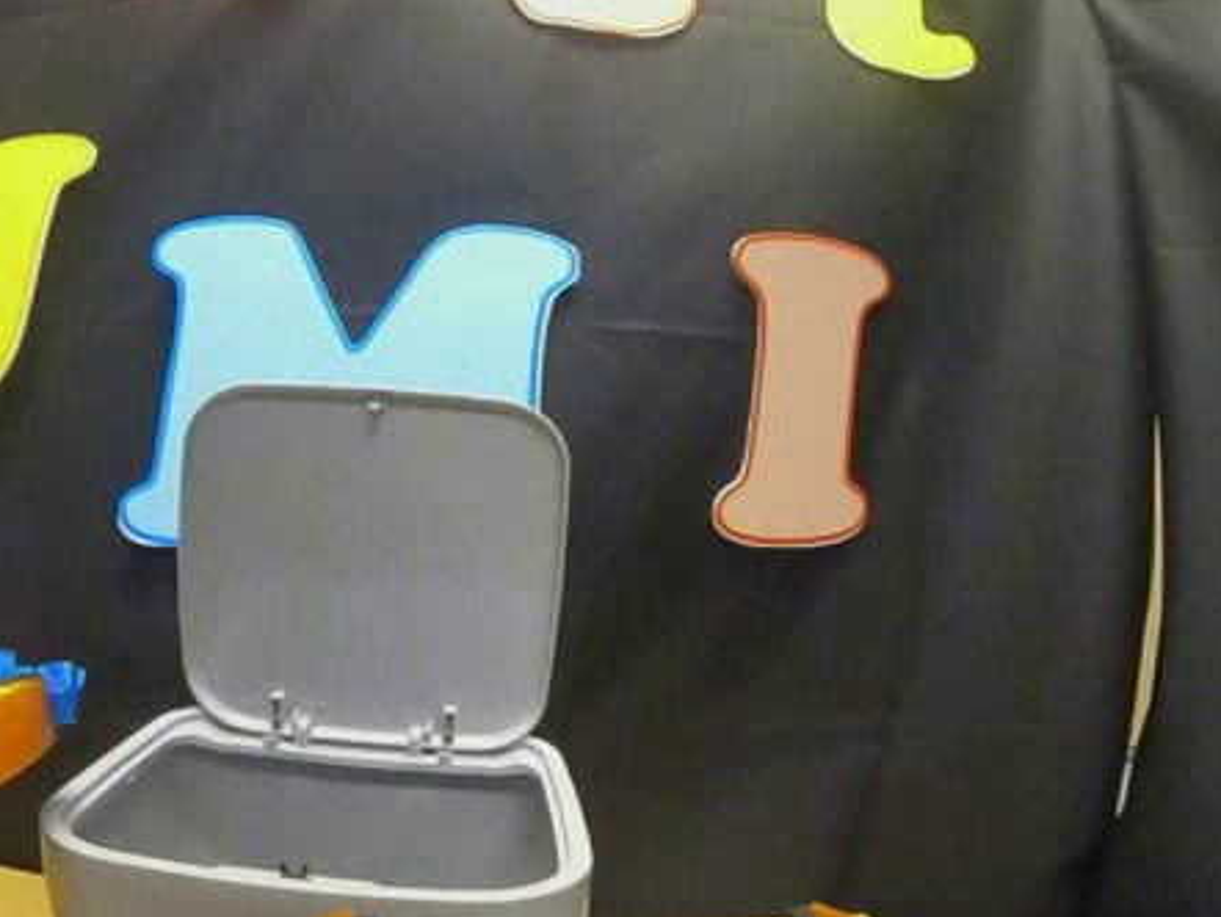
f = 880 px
[request] Before I do anything, I need to know how wide the lid is.
[reply] Looks like 19.4 cm.
